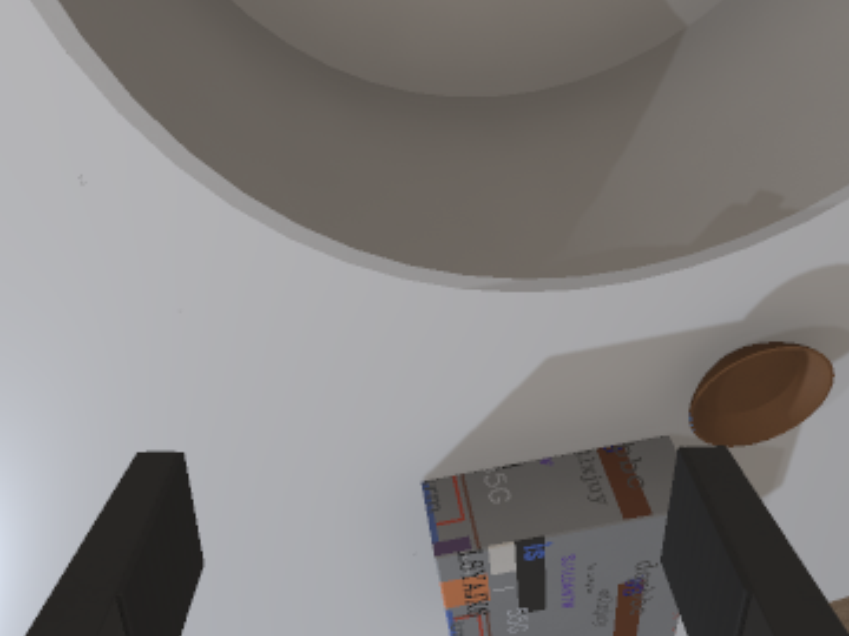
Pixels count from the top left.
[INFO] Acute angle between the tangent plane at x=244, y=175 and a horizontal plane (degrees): 89
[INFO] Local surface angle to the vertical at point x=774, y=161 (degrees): 0
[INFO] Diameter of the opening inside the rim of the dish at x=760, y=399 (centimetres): 5.2
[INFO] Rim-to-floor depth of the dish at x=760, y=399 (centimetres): 1.0
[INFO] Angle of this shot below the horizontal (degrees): 47
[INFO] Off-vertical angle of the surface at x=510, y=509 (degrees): 0
